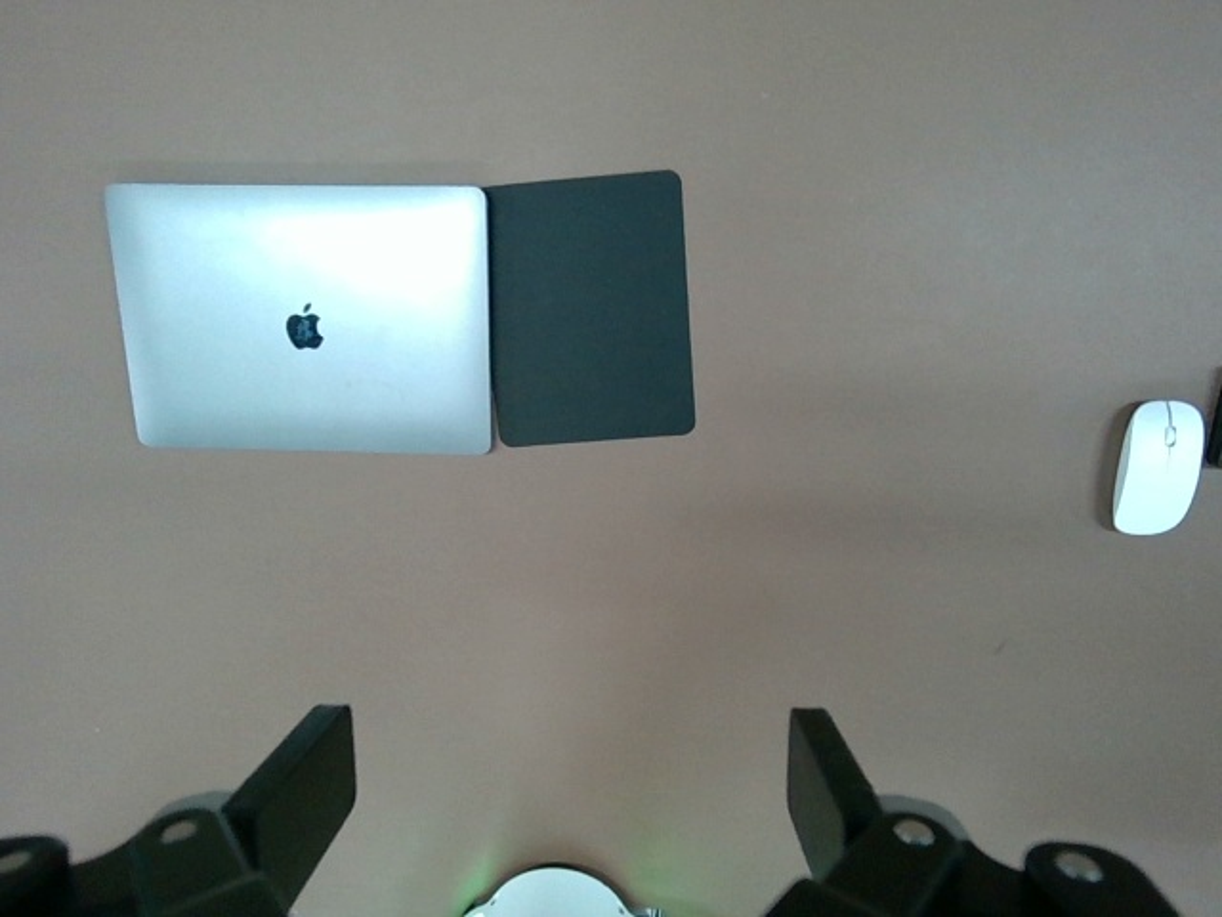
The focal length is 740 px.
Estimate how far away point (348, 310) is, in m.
0.589
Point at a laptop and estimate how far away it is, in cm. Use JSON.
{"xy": [302, 319], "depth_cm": 59.3}
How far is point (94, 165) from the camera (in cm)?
58.0
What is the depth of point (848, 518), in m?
0.631
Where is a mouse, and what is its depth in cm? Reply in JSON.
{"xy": [1158, 467], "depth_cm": 58.9}
